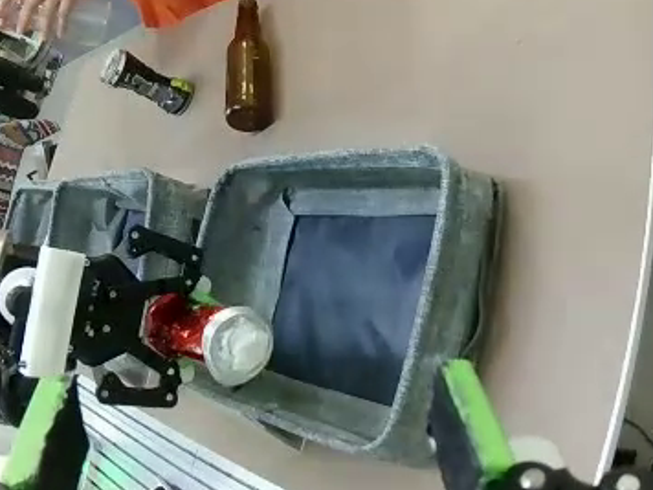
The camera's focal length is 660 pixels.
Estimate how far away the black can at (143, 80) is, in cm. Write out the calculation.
Physical size ≈ 13.9 cm
Endpoints: (106, 62), (190, 104)
Size in the image = √((190 − 106)² + (104 − 62)²) = 94 px
Distance = focal length × physical size ÷ size in the image = 660 × 13.9 ÷ 94 = 97.6 cm
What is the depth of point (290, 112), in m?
0.754
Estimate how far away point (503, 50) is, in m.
0.535
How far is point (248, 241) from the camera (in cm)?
68.3
